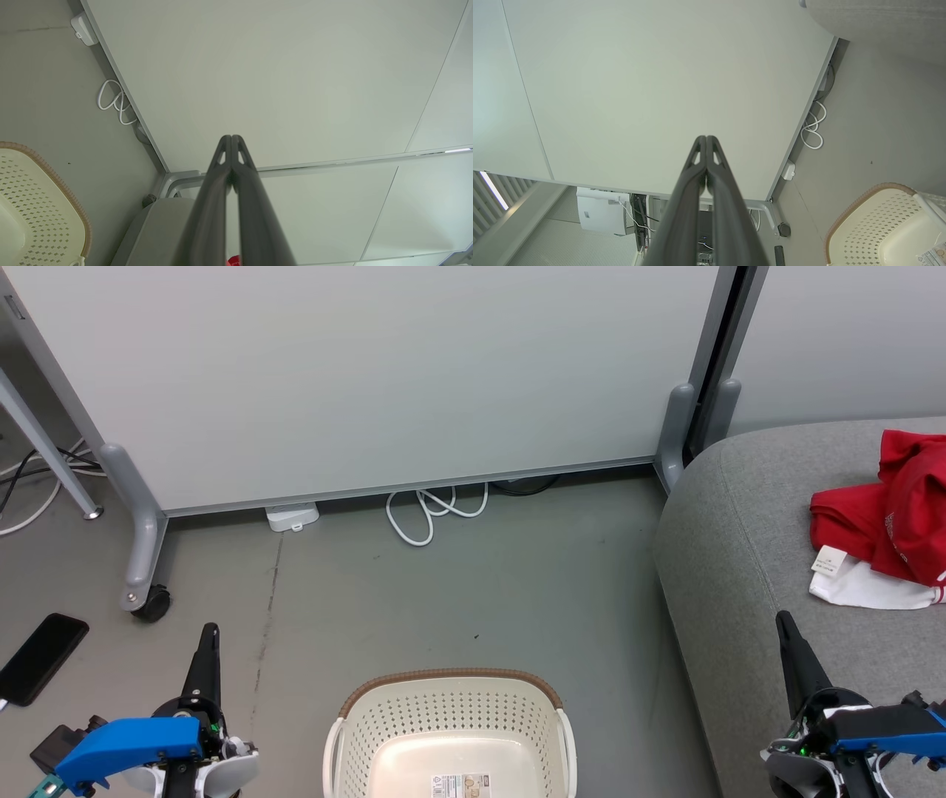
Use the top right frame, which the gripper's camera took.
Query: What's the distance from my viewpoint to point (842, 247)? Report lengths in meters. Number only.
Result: 0.434
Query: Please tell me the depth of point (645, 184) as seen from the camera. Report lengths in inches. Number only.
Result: 37.0
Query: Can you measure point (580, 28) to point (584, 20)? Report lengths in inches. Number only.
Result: 1.2
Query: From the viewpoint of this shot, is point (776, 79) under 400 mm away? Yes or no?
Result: No.
